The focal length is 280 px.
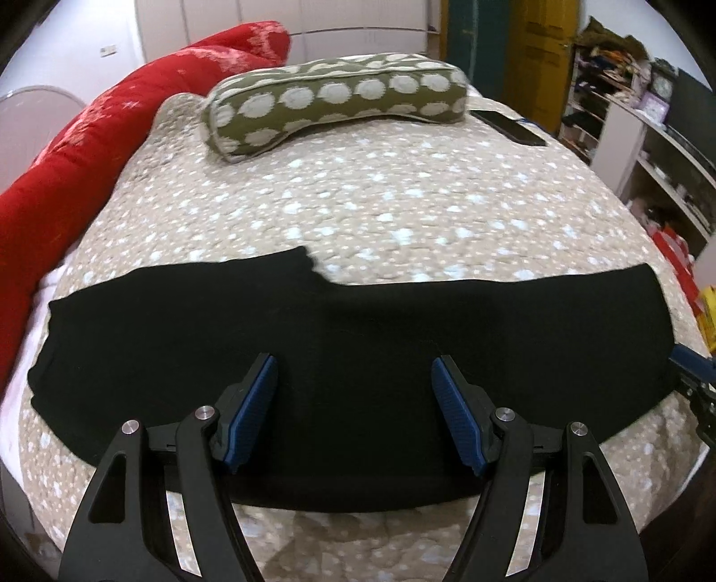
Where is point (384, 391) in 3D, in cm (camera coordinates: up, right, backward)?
(-4.6, 1.4, -12.1)

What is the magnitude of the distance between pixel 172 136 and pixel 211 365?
0.510 meters

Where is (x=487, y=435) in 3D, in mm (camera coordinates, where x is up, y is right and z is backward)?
(-42, 39, -66)

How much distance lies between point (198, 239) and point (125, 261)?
10.0 centimetres

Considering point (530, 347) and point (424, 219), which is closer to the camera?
point (530, 347)

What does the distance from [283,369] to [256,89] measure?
33.4cm

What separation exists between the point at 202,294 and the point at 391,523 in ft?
0.533

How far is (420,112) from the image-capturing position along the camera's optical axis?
0.347m

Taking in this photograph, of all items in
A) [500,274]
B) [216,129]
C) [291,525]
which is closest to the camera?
[291,525]

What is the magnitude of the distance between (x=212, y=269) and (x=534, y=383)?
205mm

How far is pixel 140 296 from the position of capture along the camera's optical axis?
148mm

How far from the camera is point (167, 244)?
0.744 feet

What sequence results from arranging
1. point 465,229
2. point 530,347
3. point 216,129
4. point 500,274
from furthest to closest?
point 216,129
point 465,229
point 500,274
point 530,347

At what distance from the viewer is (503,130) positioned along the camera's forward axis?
1.183 ft

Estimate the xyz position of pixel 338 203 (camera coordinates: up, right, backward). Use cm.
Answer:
(7.9, -1.4, -23.7)

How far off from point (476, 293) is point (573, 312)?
74mm

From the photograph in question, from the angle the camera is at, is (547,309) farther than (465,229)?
No

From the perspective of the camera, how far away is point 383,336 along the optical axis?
5.36 inches

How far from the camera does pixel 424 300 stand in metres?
0.146

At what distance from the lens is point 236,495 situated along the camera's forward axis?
0.097 metres

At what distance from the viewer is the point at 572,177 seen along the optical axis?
260 millimetres

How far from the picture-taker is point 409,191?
244mm

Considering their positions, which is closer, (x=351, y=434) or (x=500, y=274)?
(x=351, y=434)
